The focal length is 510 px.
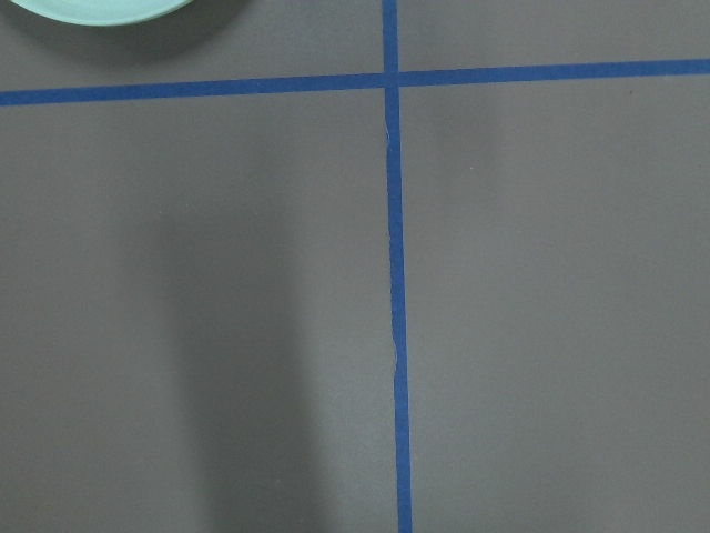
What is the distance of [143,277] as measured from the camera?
37.0 centimetres

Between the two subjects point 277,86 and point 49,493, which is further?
point 49,493

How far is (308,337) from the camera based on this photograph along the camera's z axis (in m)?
0.371

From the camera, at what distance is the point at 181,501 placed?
38.3 cm

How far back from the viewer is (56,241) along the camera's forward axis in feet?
1.210

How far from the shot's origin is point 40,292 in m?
0.372

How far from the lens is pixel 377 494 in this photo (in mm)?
380

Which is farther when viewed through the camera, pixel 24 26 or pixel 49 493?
pixel 49 493

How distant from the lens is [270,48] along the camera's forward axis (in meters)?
0.355

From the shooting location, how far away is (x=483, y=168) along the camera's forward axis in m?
0.359

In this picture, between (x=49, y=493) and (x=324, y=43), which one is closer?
(x=324, y=43)

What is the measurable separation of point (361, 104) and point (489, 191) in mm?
109

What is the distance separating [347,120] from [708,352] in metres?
0.307

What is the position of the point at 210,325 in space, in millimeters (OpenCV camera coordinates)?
(-105, 45, 372)

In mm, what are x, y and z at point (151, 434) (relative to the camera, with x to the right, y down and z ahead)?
(-151, 126, 379)

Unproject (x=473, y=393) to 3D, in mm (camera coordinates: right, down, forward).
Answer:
(86, 94, 372)

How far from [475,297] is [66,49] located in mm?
338

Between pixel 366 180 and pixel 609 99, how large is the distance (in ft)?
0.580

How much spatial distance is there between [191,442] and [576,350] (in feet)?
0.949

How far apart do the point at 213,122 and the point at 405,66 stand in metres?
0.140

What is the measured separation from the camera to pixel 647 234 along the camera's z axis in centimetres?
36.0
